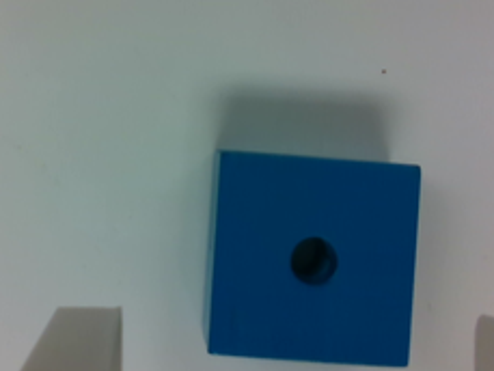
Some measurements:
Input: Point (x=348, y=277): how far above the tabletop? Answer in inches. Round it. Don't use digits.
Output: One inch.
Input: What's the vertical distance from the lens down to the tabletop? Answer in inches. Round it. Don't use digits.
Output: Ten inches.
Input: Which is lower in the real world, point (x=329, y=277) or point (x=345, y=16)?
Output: Point (x=345, y=16).
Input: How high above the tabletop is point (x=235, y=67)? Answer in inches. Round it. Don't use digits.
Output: Zero inches.
